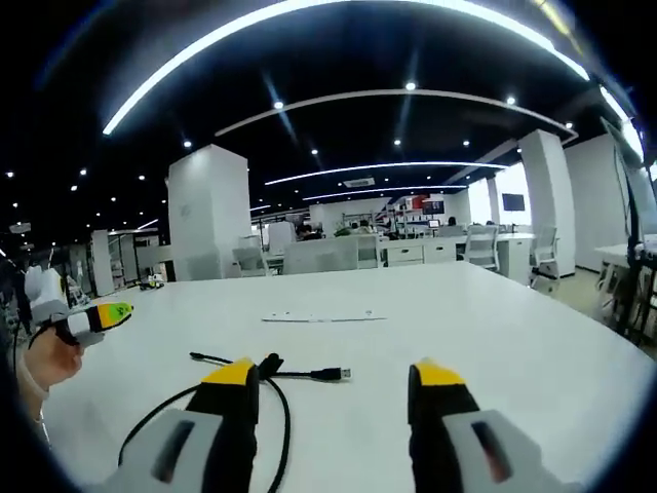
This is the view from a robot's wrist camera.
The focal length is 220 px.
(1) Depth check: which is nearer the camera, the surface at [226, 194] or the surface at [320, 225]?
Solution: The surface at [226, 194].
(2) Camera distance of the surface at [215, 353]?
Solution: About 1.1 ft.
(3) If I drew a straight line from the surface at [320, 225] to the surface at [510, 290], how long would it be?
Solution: About 16.8 ft.
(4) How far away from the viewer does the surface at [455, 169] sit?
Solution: About 15.8 ft.
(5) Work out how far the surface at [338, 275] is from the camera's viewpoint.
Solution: About 3.2 ft.
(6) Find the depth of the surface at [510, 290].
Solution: About 1.4 ft.
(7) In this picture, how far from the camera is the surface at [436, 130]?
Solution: About 10.7 ft.
